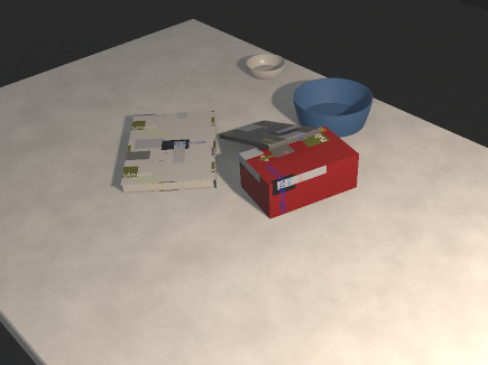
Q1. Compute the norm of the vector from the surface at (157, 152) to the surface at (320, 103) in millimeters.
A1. 283 mm

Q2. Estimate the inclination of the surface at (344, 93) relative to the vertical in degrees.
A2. 13 degrees

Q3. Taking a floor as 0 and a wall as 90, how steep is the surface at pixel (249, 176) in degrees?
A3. 90 degrees

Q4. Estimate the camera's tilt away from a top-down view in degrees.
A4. 54 degrees

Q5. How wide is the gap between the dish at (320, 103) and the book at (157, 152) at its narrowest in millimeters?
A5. 122 mm

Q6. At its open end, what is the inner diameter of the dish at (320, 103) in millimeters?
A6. 117 mm

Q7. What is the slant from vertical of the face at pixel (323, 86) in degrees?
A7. 10 degrees

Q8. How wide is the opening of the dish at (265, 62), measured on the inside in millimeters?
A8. 65 mm

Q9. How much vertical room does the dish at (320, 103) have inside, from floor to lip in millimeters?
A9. 39 mm

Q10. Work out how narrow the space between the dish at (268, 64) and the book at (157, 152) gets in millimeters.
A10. 138 mm

